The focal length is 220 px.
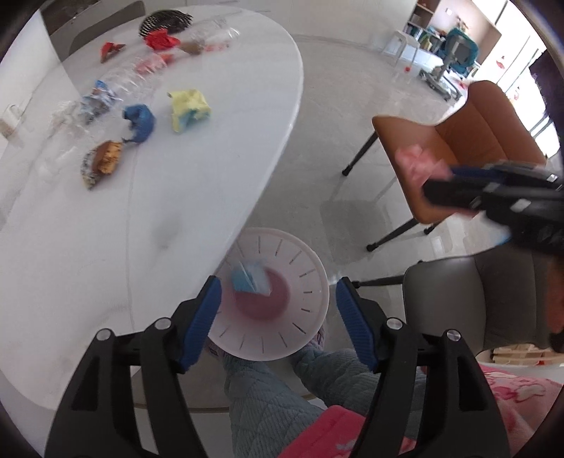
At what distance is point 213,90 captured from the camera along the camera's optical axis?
0.793 ft

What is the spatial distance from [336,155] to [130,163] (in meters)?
1.14

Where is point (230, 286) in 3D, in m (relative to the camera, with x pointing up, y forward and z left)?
(-0.156, 0.589, 0.134)

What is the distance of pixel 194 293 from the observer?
17.1 cm

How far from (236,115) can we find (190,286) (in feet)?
0.64

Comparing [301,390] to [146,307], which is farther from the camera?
[301,390]

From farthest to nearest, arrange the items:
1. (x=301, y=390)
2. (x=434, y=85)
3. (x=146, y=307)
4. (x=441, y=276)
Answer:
(x=434, y=85) → (x=301, y=390) → (x=441, y=276) → (x=146, y=307)

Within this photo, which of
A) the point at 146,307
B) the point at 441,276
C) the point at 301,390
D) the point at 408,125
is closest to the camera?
the point at 146,307

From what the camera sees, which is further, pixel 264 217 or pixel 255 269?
pixel 264 217

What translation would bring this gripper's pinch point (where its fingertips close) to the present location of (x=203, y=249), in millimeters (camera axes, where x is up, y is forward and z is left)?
(19, 52, 64)

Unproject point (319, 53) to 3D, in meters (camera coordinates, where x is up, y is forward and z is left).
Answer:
(1.705, 1.553, -0.407)

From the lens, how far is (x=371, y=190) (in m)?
1.11

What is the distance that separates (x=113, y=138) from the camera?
21.0 cm

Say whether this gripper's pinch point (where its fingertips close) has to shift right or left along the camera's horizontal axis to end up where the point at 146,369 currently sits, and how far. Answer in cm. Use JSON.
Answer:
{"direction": "left", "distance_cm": 4.1}

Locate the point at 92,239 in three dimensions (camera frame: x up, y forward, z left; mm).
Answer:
(-9, 172, 201)

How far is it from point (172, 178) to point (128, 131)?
11.7cm

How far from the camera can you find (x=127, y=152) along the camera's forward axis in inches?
8.07

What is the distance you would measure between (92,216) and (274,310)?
20.23 inches

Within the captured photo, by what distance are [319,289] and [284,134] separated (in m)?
0.31

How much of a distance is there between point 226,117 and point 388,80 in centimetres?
220.8

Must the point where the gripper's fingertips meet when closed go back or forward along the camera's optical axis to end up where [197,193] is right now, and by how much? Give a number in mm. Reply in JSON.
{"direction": "forward", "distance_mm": 66}

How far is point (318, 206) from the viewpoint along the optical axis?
1049 mm

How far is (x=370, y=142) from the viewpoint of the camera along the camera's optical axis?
0.83 m

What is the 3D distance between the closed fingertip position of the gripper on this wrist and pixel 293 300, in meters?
0.47

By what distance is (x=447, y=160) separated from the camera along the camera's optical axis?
66.0 centimetres

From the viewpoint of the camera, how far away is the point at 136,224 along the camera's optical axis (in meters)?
0.18

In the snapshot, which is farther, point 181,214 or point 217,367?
point 217,367
